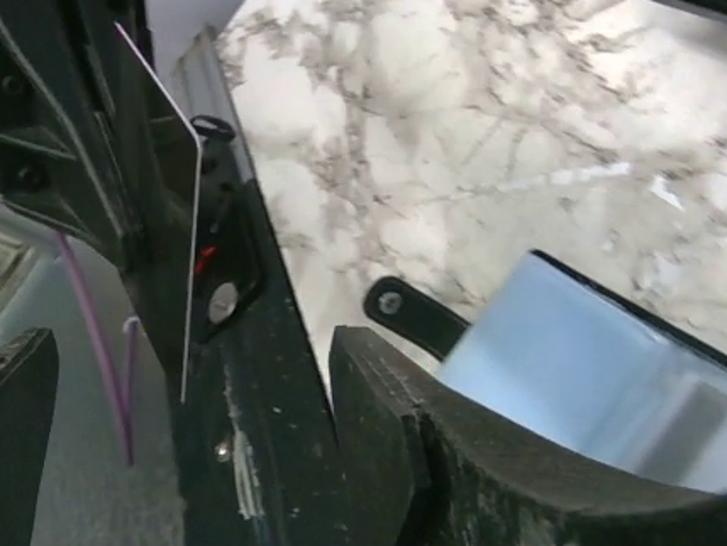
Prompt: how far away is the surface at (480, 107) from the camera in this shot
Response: 37.9 cm

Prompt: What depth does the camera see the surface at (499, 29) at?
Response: 39.2 cm

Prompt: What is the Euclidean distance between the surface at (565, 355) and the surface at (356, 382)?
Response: 16.6 cm

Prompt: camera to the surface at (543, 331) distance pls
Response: 28.3 cm

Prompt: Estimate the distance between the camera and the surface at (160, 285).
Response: 18.0 cm

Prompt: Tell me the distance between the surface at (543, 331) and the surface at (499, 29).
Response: 18.3 cm

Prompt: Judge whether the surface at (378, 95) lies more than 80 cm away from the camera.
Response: no

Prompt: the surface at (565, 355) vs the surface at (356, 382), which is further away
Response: the surface at (565, 355)

